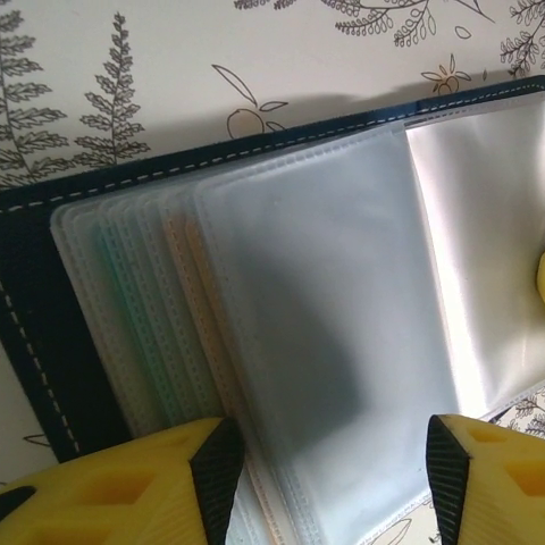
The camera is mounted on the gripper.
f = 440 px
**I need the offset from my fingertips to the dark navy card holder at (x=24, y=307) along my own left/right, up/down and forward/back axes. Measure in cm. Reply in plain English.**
In gripper coordinates, the offset from the fingertips to the dark navy card holder at (x=24, y=307) is 5.5 centimetres left, 3.2 centimetres up and 0.1 centimetres back.

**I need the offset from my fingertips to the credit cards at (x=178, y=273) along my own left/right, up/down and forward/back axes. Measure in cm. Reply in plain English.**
In gripper coordinates, the offset from the fingertips to the credit cards at (x=178, y=273) is 2.9 centimetres left, 3.5 centimetres up and 0.6 centimetres forward.

